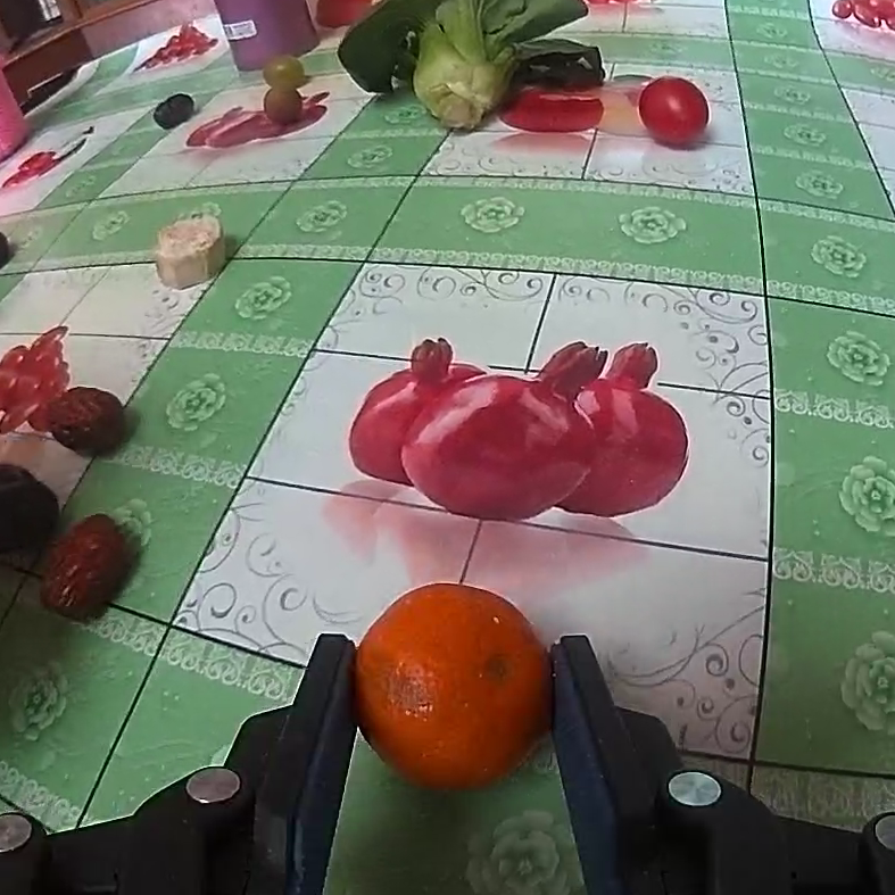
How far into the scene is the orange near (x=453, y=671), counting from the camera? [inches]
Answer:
4 inches.
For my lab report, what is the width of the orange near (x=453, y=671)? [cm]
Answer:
3 centimetres.
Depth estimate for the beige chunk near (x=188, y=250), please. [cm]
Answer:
24 centimetres.
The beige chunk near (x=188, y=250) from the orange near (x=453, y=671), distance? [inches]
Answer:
8 inches.
